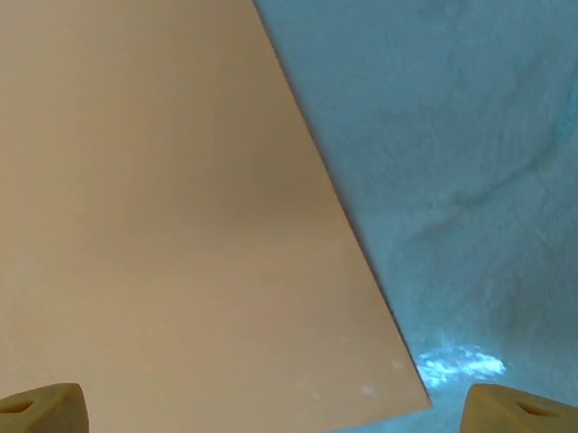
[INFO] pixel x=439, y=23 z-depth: 0.100m.
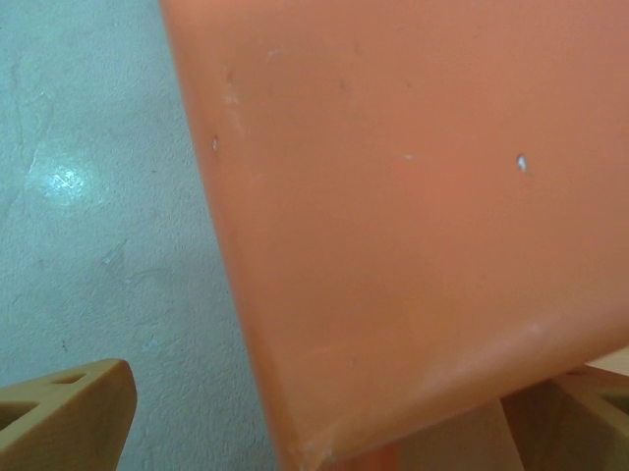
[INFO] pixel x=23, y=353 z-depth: 0.127m.
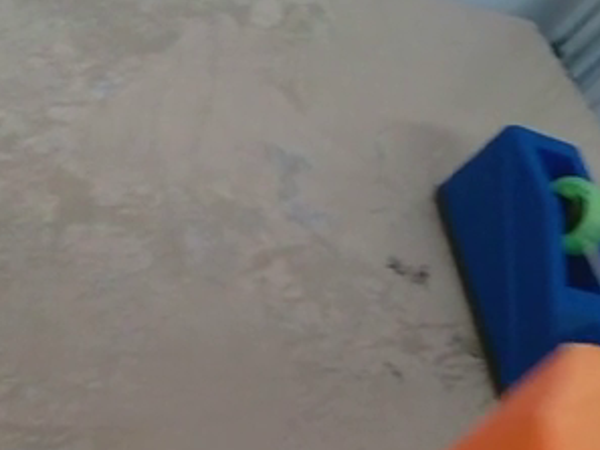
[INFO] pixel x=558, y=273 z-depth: 0.432m.
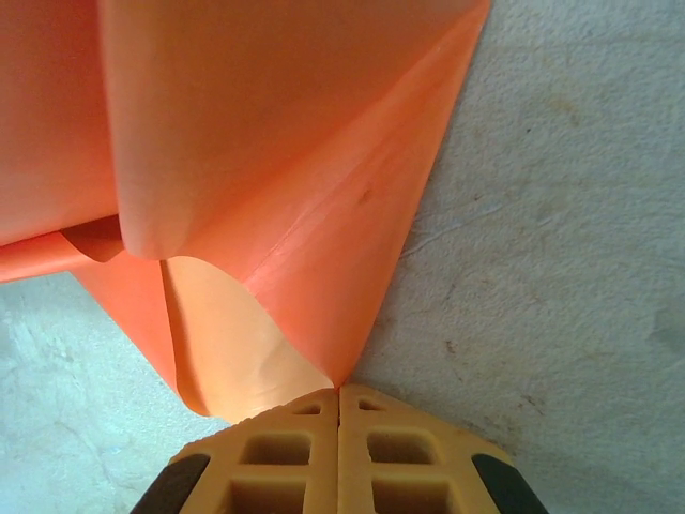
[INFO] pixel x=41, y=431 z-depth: 0.198m.
